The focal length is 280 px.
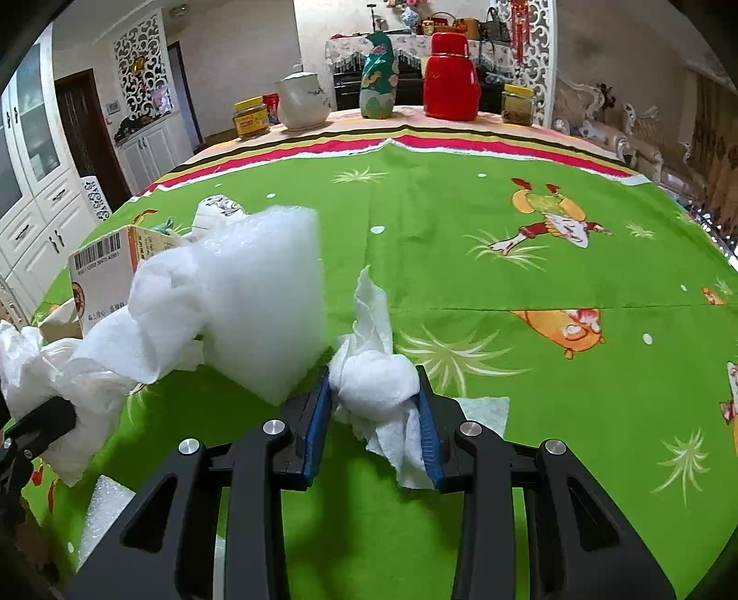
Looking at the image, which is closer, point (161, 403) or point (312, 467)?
point (312, 467)

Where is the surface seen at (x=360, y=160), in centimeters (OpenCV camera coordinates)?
(-1.6, -19.9, 35.8)

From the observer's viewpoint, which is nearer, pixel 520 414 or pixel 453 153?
pixel 520 414

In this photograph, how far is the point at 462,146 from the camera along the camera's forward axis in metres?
0.39

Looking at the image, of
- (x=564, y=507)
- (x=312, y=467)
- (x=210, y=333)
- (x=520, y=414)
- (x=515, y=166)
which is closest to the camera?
(x=564, y=507)

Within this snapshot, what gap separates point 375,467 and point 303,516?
0.133ft

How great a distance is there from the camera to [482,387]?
0.13 metres

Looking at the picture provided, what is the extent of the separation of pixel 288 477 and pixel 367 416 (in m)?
0.05

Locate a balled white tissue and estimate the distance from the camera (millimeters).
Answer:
[374, 386], 101 millimeters

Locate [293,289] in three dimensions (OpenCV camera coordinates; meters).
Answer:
(-0.029, -0.006, 0.104)

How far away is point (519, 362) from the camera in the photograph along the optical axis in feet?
0.46

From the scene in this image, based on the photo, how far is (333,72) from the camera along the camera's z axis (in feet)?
5.40

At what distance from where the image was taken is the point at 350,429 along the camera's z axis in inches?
4.94

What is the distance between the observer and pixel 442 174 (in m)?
0.31

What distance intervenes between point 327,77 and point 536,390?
2667 mm

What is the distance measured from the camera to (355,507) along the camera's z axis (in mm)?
100

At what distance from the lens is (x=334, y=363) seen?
0.372ft

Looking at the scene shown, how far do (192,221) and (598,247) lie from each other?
0.46m

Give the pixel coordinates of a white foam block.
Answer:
[272,305]
